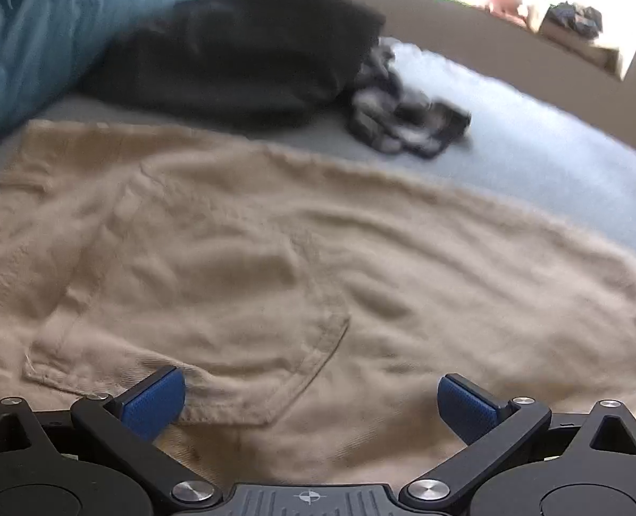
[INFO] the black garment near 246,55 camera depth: 35 cm
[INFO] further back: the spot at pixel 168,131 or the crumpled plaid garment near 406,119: the crumpled plaid garment near 406,119
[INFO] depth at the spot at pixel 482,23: 116 cm
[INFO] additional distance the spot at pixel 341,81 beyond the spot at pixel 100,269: 21 cm
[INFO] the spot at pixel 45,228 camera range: 17 cm
